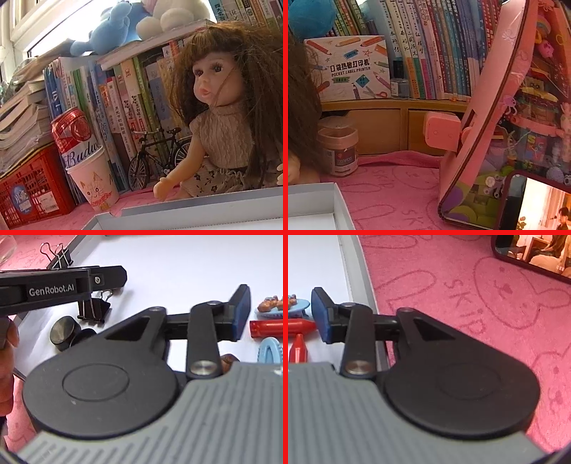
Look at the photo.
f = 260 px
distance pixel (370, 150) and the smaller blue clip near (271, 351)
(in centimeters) 32.2 cm
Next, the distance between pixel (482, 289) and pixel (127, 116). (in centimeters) 54.6 cm
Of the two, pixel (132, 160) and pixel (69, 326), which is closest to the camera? pixel (69, 326)
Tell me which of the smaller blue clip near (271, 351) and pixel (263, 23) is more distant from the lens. pixel (263, 23)
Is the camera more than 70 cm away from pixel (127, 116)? no
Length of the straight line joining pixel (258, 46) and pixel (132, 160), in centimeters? 31.6 cm
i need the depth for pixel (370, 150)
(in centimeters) 36.9 cm
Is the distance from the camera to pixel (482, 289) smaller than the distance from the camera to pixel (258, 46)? yes
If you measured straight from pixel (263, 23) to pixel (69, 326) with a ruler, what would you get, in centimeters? 46.7 cm
